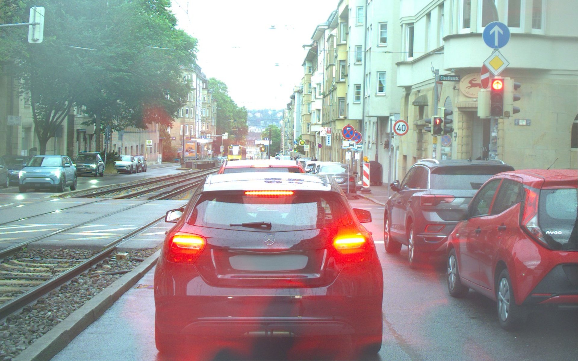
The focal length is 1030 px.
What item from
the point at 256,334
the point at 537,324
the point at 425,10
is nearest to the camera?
the point at 256,334

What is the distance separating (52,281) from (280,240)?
6953mm

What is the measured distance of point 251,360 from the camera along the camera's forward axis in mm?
7729

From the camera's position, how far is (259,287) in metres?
7.57

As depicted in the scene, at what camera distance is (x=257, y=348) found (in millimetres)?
7563

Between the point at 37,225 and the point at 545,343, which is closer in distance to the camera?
the point at 545,343

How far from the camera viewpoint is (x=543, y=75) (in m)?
34.2

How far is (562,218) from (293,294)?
2.87 meters

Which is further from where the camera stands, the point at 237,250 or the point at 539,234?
the point at 539,234

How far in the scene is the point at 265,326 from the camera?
7.51 m

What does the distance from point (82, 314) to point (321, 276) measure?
3086 mm

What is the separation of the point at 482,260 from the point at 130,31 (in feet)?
165

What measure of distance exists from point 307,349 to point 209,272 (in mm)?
912

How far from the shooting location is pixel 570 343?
8.93m

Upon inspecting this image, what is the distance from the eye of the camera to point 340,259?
303 inches

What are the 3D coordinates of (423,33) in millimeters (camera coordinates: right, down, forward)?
(6301, -6588, 47716)

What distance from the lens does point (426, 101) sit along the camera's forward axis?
140ft

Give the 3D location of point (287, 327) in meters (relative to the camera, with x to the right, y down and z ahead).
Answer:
(0.00, 1.09, 7.52)

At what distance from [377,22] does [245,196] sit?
53.7 meters

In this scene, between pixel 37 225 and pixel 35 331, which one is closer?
pixel 35 331

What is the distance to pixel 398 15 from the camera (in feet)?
186

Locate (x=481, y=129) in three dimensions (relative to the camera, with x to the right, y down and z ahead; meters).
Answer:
(6.69, -1.61, 35.41)

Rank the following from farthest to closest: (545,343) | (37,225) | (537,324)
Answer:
(37,225), (537,324), (545,343)
